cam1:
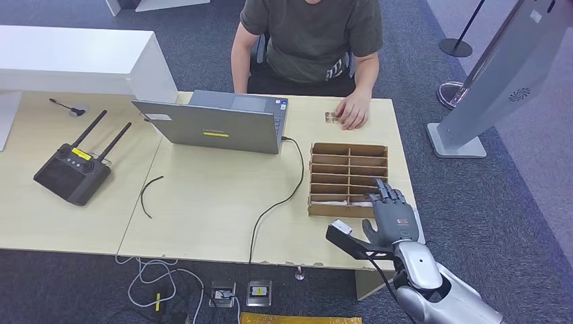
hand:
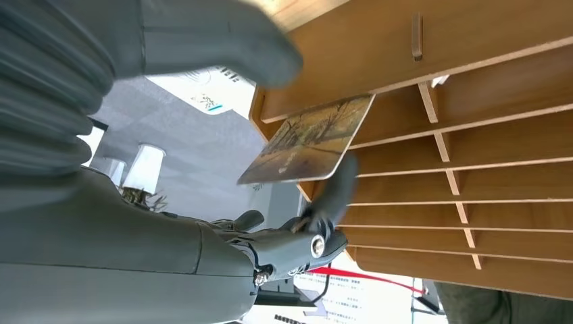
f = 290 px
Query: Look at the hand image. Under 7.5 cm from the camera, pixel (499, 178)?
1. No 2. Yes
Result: 1
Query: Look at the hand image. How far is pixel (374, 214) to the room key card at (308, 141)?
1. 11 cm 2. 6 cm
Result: 1
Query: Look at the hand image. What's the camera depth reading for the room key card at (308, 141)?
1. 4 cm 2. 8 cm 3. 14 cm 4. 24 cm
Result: 3
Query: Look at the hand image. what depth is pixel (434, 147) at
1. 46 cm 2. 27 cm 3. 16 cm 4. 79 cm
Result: 3
